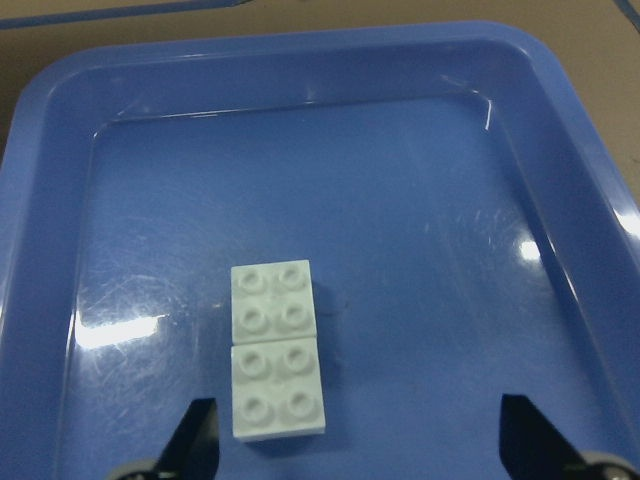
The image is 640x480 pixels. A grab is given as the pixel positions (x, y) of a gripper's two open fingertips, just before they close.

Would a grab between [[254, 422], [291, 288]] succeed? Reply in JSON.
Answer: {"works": false, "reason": "too_narrow"}

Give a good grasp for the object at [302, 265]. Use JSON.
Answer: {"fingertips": [[209, 357], [344, 344]]}

